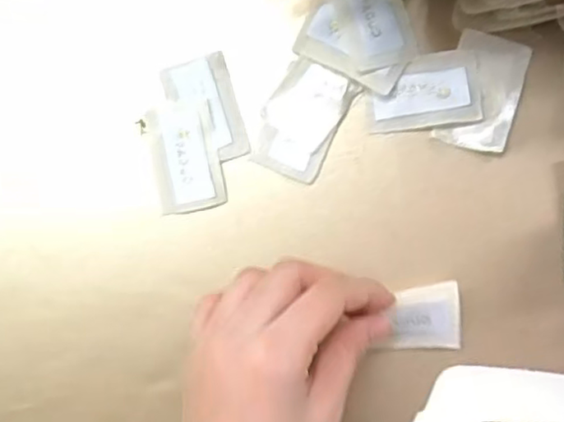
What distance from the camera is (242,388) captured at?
0.25 metres

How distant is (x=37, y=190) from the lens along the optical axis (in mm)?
335

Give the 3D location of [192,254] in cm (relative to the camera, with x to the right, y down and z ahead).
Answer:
(-4.6, 2.3, 33.0)

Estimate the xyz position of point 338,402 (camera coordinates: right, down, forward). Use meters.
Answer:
(0.024, 0.082, 0.275)

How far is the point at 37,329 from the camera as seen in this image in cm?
33.0

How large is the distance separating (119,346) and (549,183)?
0.23m

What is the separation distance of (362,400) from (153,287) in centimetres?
12.0

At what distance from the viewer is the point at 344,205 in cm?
32.6

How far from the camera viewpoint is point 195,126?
327 mm

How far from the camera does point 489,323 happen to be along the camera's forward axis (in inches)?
12.61

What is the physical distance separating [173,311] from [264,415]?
0.335 feet

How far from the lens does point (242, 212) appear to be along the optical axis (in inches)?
12.98

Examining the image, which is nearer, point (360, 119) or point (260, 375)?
point (260, 375)

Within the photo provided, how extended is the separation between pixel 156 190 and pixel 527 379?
203 millimetres

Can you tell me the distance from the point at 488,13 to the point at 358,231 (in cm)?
12.1

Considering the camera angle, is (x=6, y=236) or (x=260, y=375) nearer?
(x=260, y=375)

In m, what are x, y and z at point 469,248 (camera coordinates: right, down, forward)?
(0.092, 0.019, 0.321)

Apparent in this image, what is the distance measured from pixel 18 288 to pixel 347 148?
185 mm

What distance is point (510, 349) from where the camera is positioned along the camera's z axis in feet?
1.04

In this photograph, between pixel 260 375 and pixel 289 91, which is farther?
pixel 289 91

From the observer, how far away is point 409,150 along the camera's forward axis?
12.75 inches
